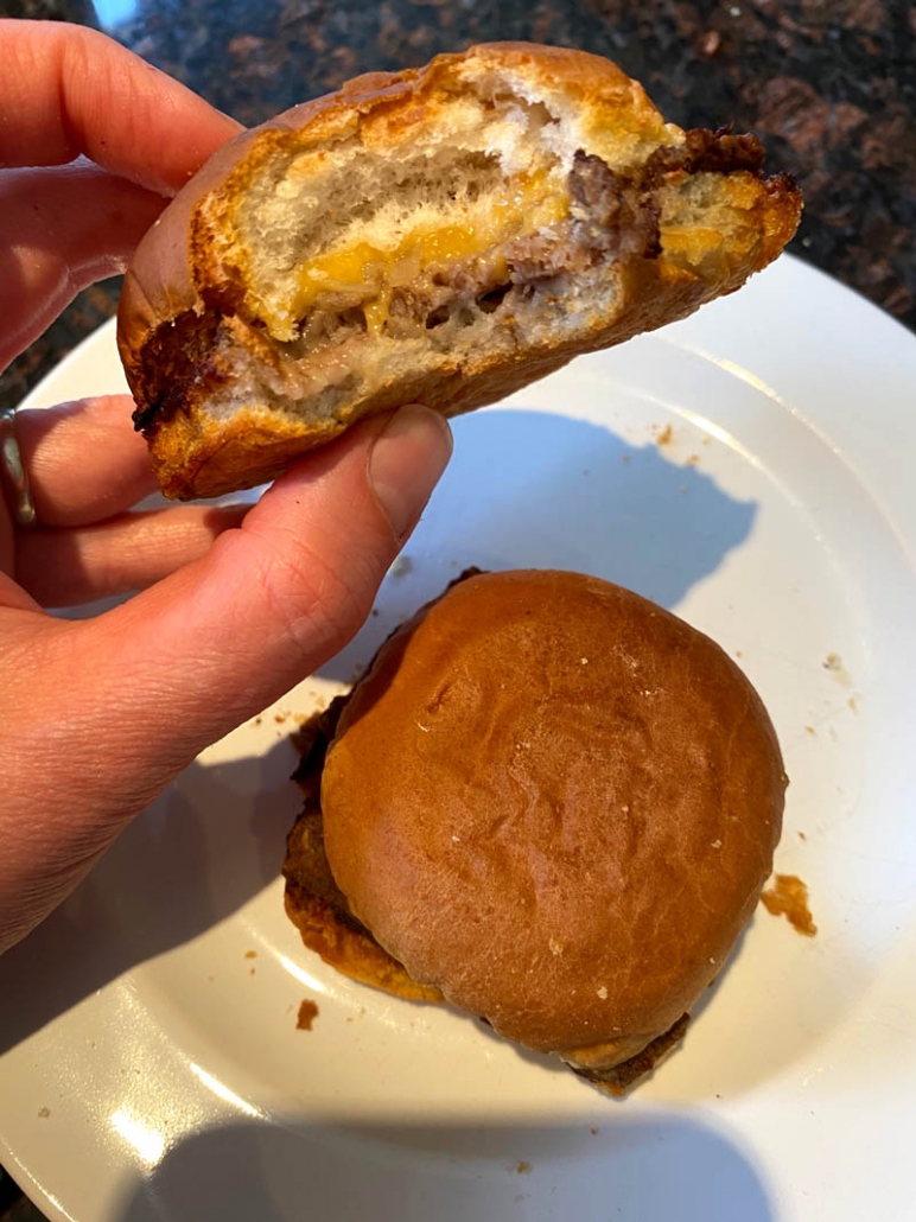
grip width for the toasted bun top (millimeters) = 74
length of the yellow cheese at pixel 425,249 (millimeters) = 38
